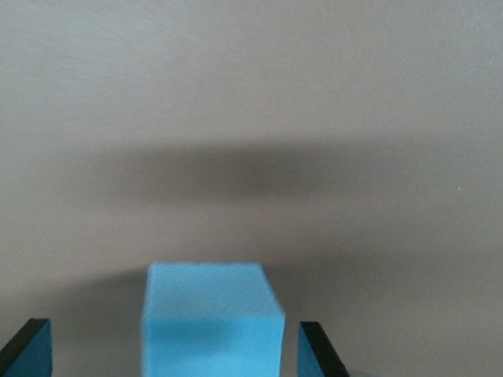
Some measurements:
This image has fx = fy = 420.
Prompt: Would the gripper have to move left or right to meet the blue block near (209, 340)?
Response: right

